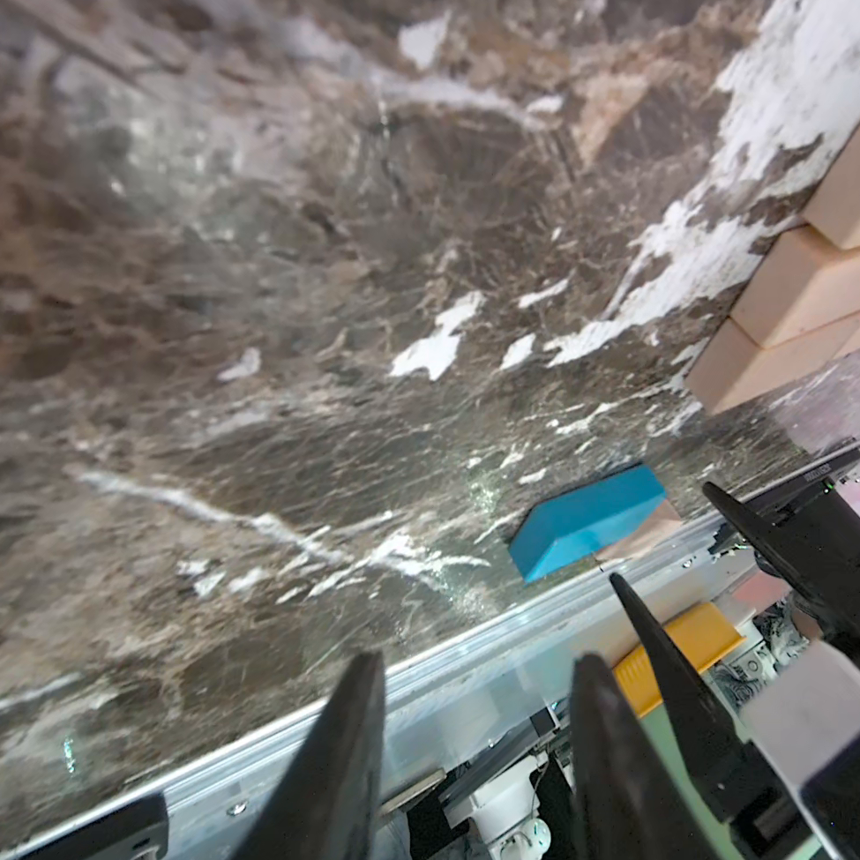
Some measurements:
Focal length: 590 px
Is the fingertip distance to the tan block at pixel (813, 281) shorter than 9 centimetres? (Y/N)
Answer:
N
How far forward of the tool tip is the teal block at pixel (590, 517), along the tool axis (cm)? A rough figure will do. Leave out the unit.
Answer:
10
The teal block at pixel (590, 517) is on the left or the right of the end effector?
Answer:
right
